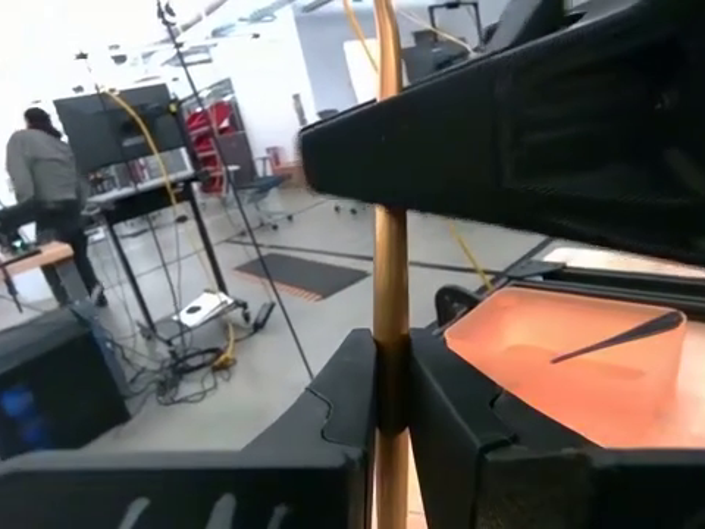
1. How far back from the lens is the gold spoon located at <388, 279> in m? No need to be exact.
0.1
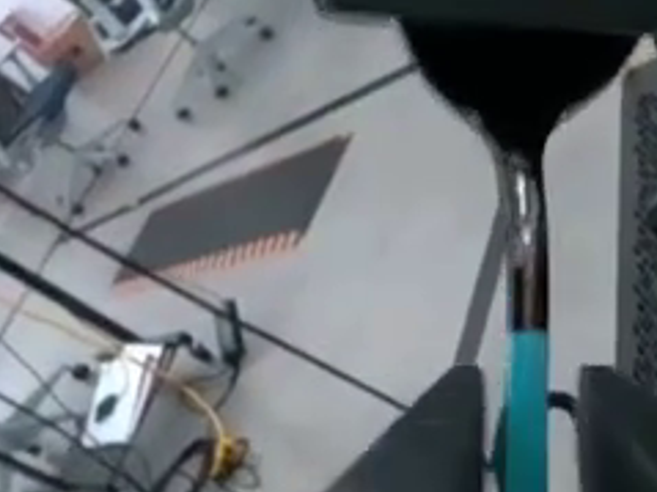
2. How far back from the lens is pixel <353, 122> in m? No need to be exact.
3.1
